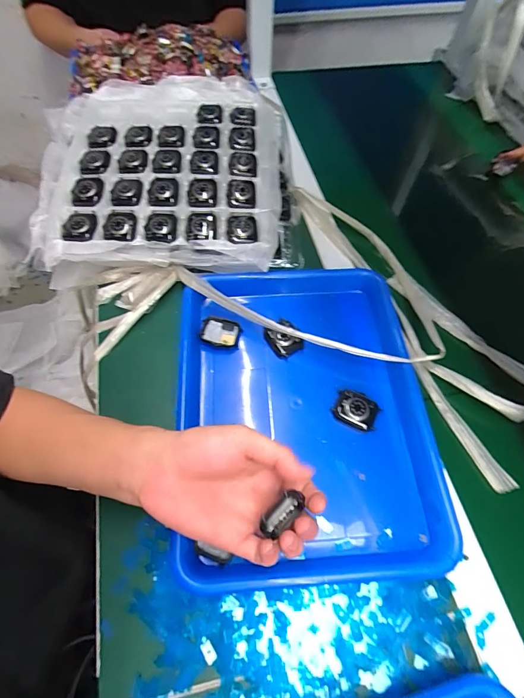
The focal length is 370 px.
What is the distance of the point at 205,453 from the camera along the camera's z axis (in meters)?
0.267

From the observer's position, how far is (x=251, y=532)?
0.925 ft

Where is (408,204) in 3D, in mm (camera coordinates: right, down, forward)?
(429, -424, 1087)

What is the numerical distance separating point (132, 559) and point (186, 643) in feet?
0.265

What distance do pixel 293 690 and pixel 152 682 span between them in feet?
0.364

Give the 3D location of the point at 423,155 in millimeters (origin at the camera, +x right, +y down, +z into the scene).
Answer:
(394, -474, 906)

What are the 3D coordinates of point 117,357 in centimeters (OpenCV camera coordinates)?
(-17.2, 1.0, 44.0)

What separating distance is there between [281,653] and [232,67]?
2.951 ft

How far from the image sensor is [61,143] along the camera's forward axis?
54.0 cm

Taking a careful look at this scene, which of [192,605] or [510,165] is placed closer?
[192,605]

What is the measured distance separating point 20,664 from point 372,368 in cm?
41.8

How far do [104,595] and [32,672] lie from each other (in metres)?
0.075

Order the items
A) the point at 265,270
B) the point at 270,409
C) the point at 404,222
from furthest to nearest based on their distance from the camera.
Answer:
the point at 404,222 > the point at 265,270 > the point at 270,409

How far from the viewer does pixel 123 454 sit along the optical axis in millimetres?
285

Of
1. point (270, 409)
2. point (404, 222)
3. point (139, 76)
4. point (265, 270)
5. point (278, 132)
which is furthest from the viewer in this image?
point (404, 222)

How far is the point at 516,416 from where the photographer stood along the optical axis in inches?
15.33

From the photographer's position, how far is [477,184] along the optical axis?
2.542 ft

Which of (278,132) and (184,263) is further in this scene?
(278,132)

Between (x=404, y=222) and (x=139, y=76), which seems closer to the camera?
(x=139, y=76)

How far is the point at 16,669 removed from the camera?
0.953ft

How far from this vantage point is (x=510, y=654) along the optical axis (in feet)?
0.998

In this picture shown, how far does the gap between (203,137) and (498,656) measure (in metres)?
0.652

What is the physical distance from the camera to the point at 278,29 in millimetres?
1278
